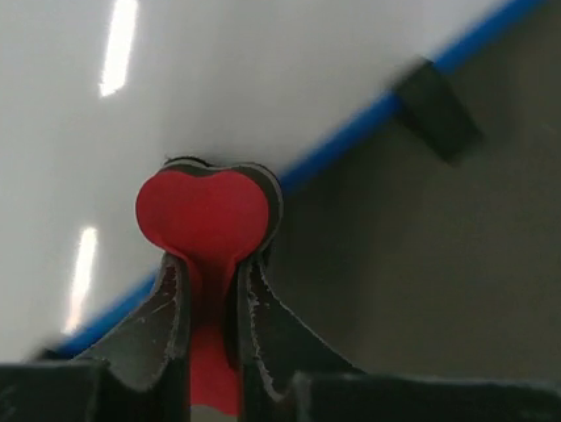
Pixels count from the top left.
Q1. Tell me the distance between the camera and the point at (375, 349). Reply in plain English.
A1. The camera sees the point at (375, 349) at a depth of 18.1cm.

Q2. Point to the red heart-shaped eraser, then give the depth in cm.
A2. (205, 214), 12.8cm

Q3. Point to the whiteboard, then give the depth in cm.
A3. (208, 7), 14.6cm

